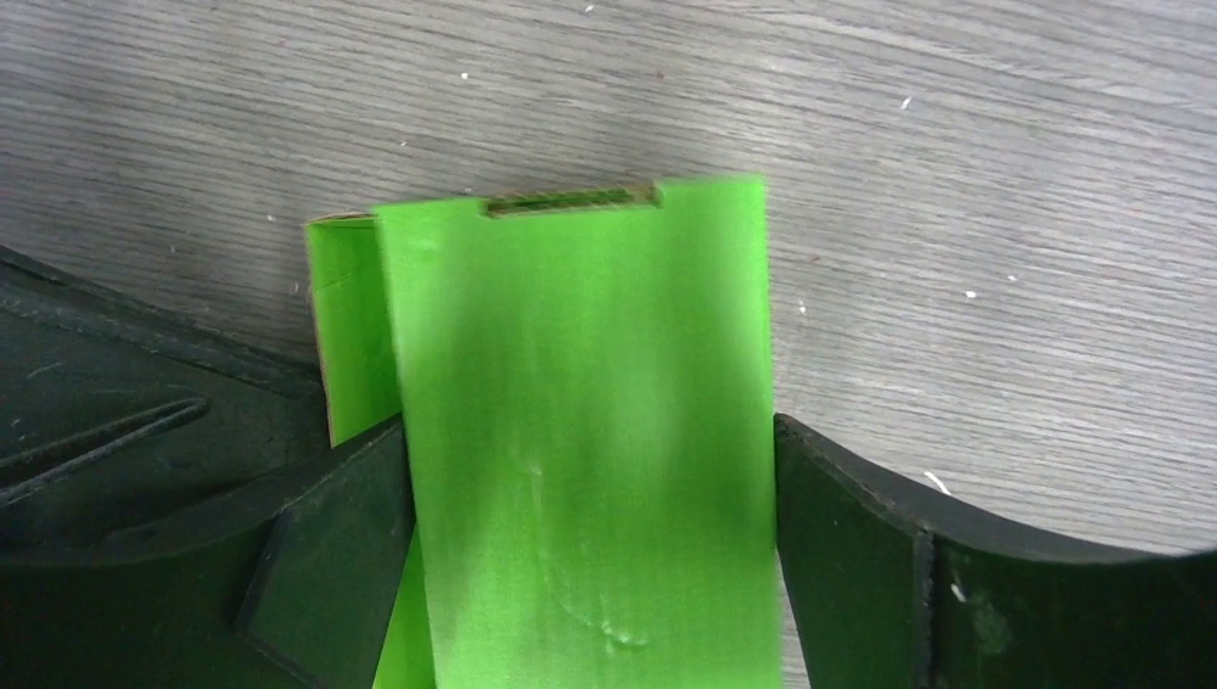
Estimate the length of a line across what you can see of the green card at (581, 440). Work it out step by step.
Real size ≈ 7.4 cm
Edge pixels: (410, 448), (770, 433)
Size in the image = √((770 - 410)² + (448 - 433)²) = 360 px
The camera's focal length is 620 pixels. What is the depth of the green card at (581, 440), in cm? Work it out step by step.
Distance = focal length · real size / size in the image = 620 · 7.4 / 360 = 12.7 cm
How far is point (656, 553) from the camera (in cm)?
13.0
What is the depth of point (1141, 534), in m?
0.172
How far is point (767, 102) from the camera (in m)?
0.148
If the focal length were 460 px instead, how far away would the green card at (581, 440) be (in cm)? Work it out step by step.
Distance = focal length · real size / size in the image = 460 · 7.4 / 360 = 9.5 cm
